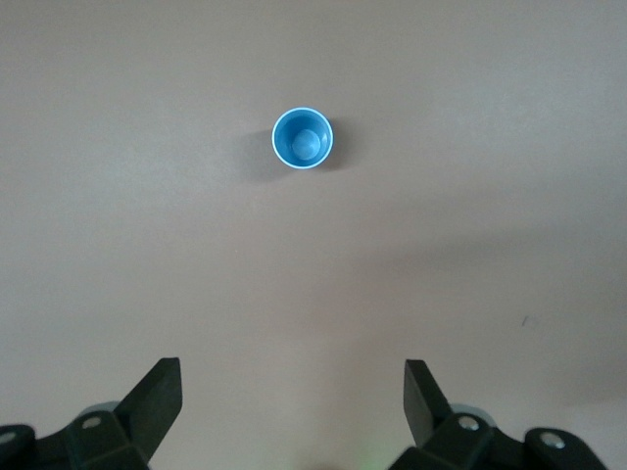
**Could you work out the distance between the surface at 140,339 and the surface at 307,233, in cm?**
33.4 centimetres.

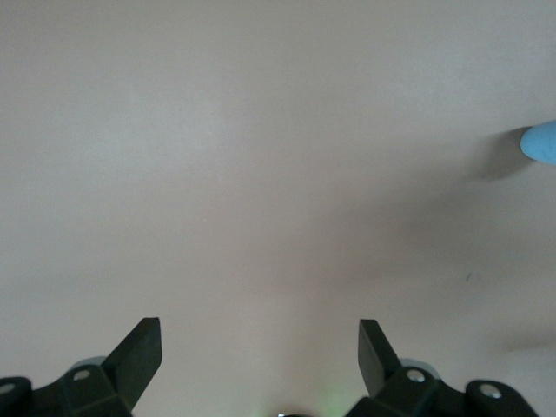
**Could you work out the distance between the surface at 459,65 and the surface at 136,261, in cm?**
65.4 centimetres.

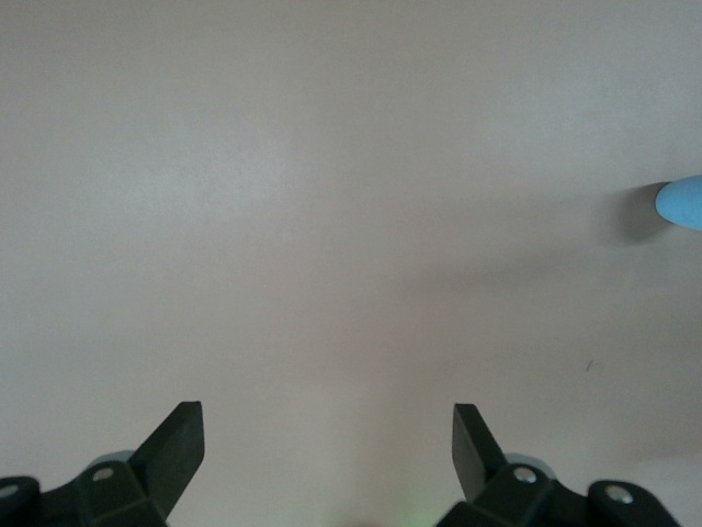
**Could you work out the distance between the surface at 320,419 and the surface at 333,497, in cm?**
13.8 centimetres.

